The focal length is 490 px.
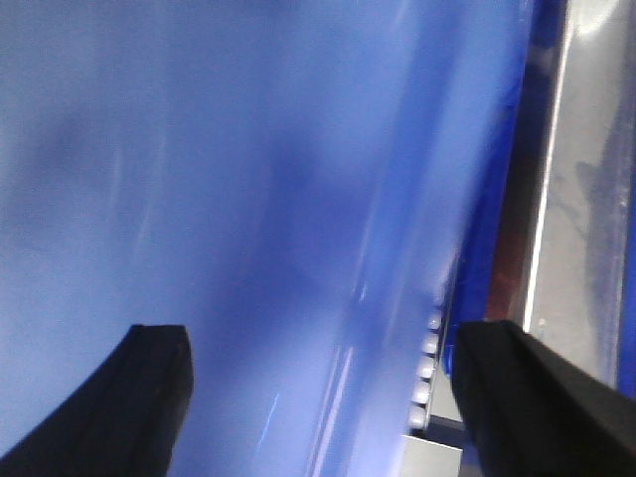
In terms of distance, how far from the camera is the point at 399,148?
243 mm

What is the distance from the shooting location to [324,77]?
8.84 inches

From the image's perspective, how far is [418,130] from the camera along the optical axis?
24.5 centimetres

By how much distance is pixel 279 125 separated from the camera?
246mm

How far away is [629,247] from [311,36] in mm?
166

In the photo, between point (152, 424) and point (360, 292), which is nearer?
point (152, 424)

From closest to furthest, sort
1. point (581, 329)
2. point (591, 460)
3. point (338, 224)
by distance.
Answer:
point (591, 460), point (581, 329), point (338, 224)

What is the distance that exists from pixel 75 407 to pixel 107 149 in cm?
17.6

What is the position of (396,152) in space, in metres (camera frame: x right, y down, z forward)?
(0.039, -0.034, 0.243)

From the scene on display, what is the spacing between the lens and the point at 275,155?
248 millimetres

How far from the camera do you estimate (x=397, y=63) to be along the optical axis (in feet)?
0.79

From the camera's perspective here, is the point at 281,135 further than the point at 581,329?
Yes

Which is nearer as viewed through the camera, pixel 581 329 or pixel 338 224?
pixel 581 329

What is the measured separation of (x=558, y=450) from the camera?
0.244 ft

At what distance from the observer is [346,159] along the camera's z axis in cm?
24.7

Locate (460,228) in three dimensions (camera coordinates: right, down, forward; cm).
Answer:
(6.1, 0.3, 21.0)

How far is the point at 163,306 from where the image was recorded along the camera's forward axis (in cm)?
21.1

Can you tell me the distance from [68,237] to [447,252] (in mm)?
168

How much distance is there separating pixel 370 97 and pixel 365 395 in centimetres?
13.5

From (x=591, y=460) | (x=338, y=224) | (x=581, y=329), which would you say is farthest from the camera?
(x=338, y=224)

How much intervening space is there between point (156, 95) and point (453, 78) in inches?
5.56

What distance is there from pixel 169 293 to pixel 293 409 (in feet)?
0.26

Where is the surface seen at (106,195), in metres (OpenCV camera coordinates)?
(-0.099, -0.013, 0.233)
